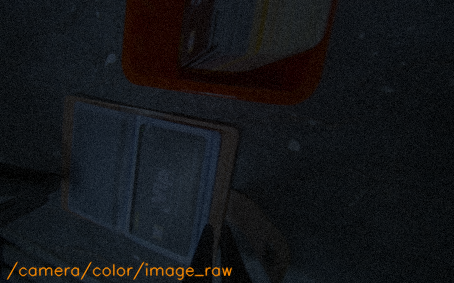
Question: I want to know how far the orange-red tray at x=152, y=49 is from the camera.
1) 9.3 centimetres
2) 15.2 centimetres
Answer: 1

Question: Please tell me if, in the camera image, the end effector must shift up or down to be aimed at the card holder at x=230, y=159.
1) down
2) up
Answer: 2

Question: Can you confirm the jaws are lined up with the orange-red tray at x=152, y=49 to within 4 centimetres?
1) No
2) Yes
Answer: 1

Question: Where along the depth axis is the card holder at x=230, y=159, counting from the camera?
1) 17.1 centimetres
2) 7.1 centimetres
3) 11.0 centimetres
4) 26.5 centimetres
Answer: 3

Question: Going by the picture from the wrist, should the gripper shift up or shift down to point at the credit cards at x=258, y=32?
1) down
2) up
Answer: 2

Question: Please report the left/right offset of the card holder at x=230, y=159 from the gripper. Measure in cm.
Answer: right by 1.1 centimetres

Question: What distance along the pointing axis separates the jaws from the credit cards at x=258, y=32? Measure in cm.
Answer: 1.6 centimetres

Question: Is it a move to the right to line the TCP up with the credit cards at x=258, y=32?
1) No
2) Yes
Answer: 2

